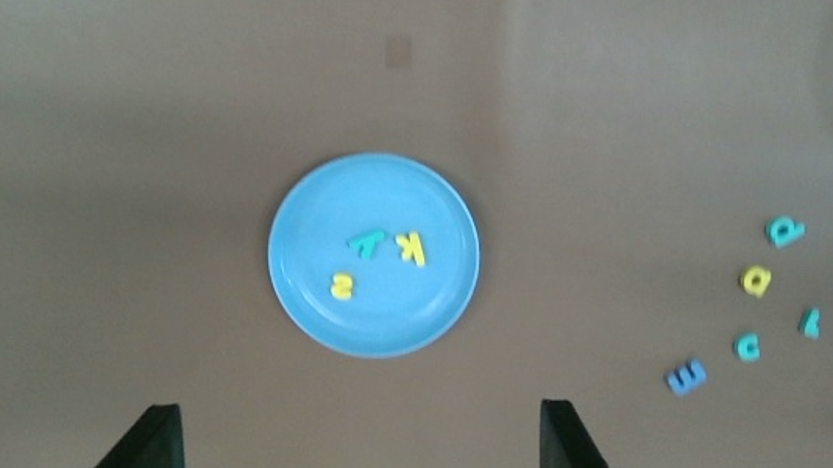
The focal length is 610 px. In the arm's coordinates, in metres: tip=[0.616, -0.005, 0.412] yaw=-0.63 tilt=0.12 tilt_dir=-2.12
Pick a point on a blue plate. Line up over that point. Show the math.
Blue plate: at (414, 194)
Where the gripper would land: (386, 162)
Error right in the picture ~ 0.025 m
Error up in the picture ~ -0.033 m
Picture right, in the arm's axes = (cos(yaw), sin(yaw)) = (cos(-0.63), sin(-0.63)) = (0.808, -0.589)
Picture up, in the arm's axes = (-sin(yaw), cos(yaw)) = (0.589, 0.808)
Move = error right * picture right + error up * picture up = 0.025 * (0.808, -0.589) + (-0.033) * (0.589, 0.808) = (0.001, -0.041) m
New position = tip + move = (0.616, -0.005) + (0.001, -0.041) = (0.617, -0.046) m
Distance to move = sqrt(0.001**2 + (-0.041)**2) = 0.041 m
Lined up already (within 0.02 m)? 0.041 >= 0.02, so no
